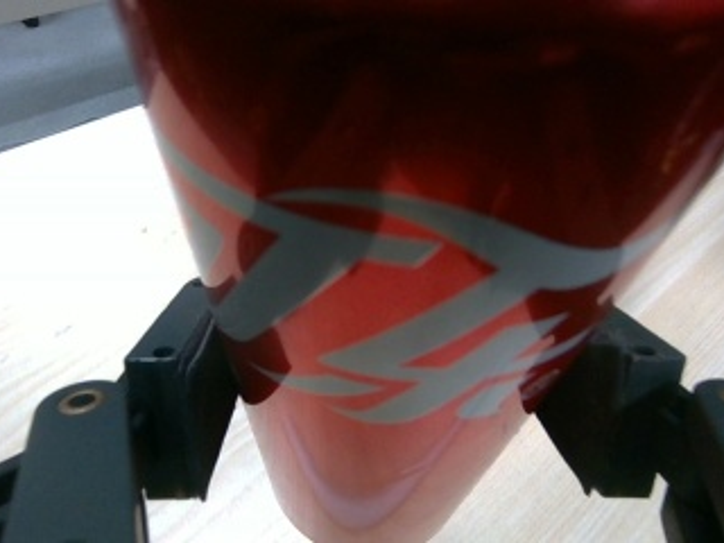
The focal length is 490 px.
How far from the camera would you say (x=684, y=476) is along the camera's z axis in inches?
2.69

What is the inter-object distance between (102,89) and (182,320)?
73.45 inches

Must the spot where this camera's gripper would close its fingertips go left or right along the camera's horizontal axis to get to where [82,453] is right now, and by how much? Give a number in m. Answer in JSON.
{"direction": "left", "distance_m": 0.037}

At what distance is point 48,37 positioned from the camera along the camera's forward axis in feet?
6.024

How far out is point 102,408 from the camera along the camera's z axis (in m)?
0.063

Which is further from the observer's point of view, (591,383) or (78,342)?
(78,342)

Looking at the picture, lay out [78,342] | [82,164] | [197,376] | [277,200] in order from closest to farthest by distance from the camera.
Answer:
[277,200] < [197,376] < [78,342] < [82,164]

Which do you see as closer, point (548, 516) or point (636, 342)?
point (636, 342)

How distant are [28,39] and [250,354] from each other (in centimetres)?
233.9

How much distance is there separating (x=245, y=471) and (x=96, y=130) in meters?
0.323

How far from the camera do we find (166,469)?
0.071 metres

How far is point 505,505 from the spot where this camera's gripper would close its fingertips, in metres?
0.168

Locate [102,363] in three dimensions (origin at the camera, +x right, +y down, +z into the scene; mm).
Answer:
(-143, 51, 265)

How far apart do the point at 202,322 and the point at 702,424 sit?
72mm

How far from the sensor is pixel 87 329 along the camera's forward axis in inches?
10.96

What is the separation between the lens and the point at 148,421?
6.8 centimetres

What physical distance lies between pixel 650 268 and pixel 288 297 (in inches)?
13.59

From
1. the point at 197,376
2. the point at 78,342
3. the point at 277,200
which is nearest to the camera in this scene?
the point at 277,200

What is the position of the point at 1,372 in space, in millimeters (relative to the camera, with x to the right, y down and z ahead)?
(-197, 55, 258)

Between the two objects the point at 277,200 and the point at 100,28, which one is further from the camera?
the point at 100,28

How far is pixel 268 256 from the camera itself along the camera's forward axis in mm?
52

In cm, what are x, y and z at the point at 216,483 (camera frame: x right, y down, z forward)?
(-6.9, 10.0, 22.9)

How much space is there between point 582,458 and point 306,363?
0.164 feet

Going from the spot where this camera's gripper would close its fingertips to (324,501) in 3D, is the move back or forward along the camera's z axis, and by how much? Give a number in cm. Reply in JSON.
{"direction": "back", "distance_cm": 2.2}

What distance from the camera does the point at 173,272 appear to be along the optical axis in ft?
1.013

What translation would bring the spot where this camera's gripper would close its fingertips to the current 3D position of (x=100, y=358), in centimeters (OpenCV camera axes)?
(-15.1, 4.1, 15.3)

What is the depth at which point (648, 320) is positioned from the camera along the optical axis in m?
0.307
